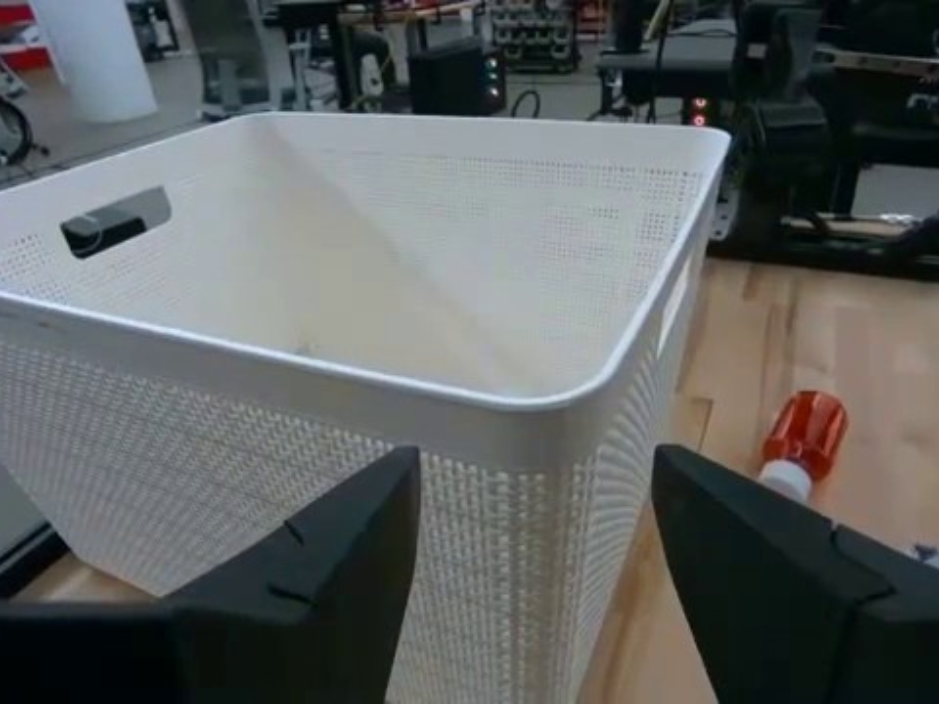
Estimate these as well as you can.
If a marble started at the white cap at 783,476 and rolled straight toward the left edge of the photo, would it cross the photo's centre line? yes
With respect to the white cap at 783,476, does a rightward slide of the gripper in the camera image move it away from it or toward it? toward it
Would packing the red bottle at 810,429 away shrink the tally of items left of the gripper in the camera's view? no
